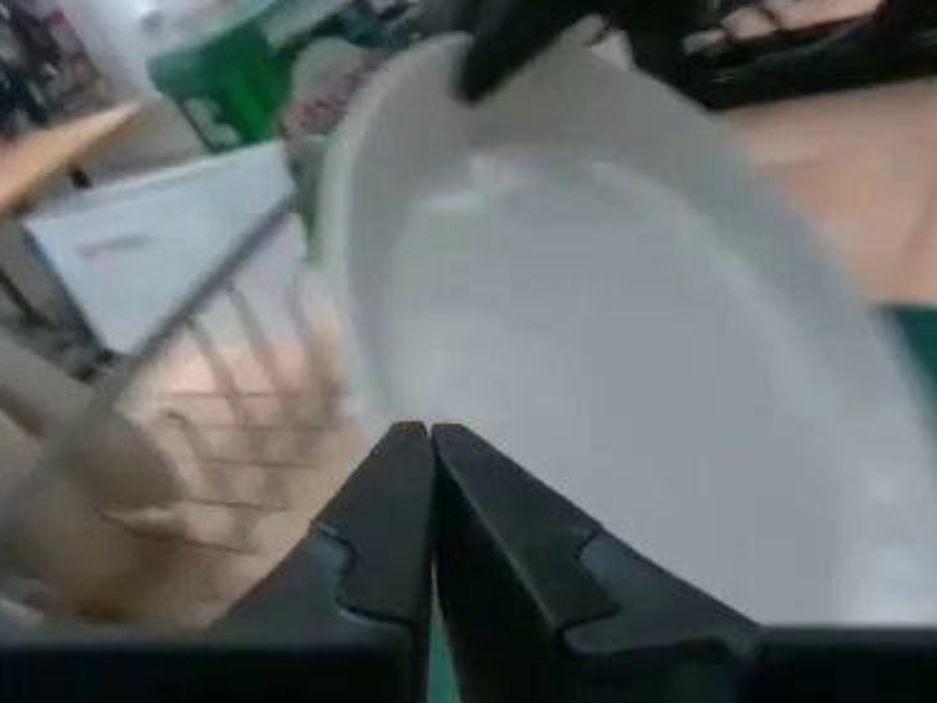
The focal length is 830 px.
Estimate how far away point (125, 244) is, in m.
0.48
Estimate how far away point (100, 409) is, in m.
0.30
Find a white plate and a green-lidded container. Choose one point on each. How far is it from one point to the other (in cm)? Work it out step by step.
White plate: pixel (605, 308), depth ~ 22.5 cm
Green-lidded container: pixel (227, 52), depth ~ 57.7 cm
Offset in the image plane ~ 24.1 cm
Depth offset = 57.7 - 22.5 = 35.2 cm
Distance = sqrt(offset in the image plane**2 + depth offset**2) = sqrt(24.1**2 + 35.2**2) = 42.7 cm
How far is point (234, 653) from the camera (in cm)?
3.5
